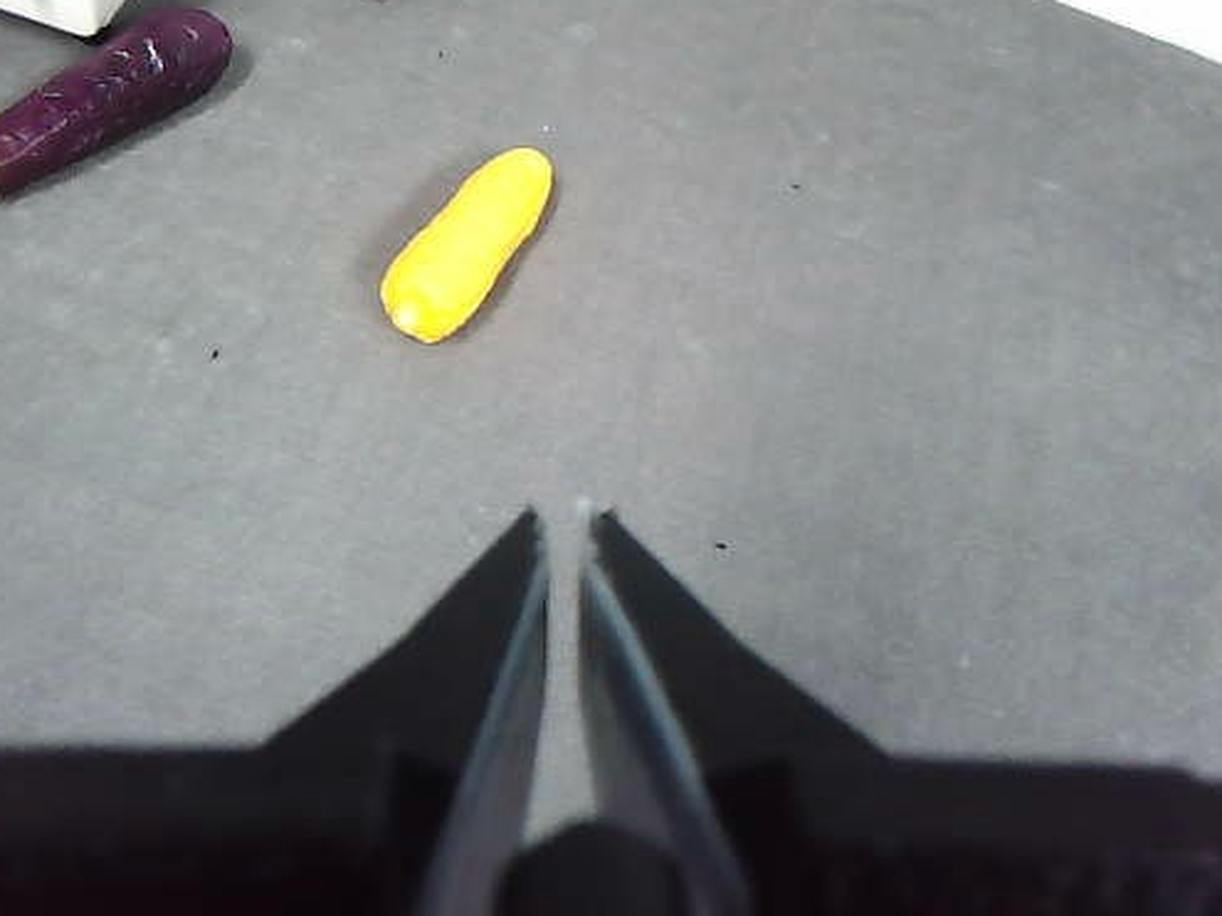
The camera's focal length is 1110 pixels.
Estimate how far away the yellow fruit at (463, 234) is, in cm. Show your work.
Actual size ≈ 4.0 cm
Opposite edges: (438, 214), (503, 268)
Apparent size = sqrt((503 - 438)^2 + (268 - 214)^2) = 85 px
Distance from the camera = focal length * actual size / apparent size = 1110 * 4.0 / 85 = 52.2 cm
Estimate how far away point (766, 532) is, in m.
0.521
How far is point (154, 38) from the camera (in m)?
0.544
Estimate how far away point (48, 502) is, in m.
0.445
